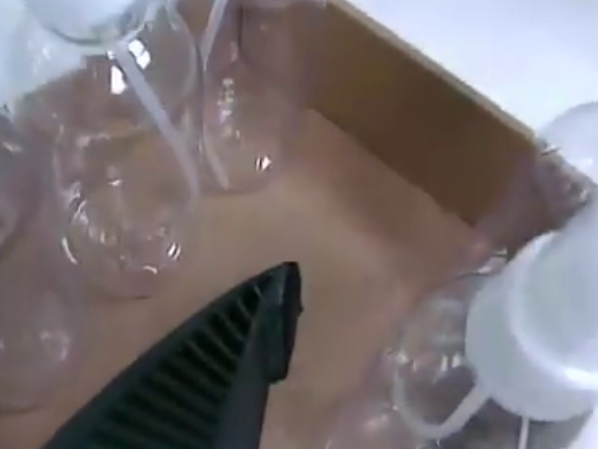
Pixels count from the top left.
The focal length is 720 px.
Q1. From where this photo was taken, how far away is point (549,173)? No need to be exact.
A1. Maybe 15 centimeters.

Q2. does point (215,175) sit further than 60 centimeters away from the lens
(yes/no)
A2. no

Q3. Which one's further back, point (587,376) or point (343,276)?
A3. Point (343,276), by depth.

Q4. Depth to point (254,21), please. No need to be exact.
A4. Around 20 centimeters.

Q5. checking depth order, point (371,146) or point (254,348) nearer the camera?
A5. Point (254,348) is closer.

Q6. What is the direct line distance between point (215,175) and point (254,348)? No need to be exact.
A6. About 15 centimeters, straight-line.

Q7. Between point (371,146) and point (254,21), what's the distance? No need to be exact.
A7. approx 9 centimeters

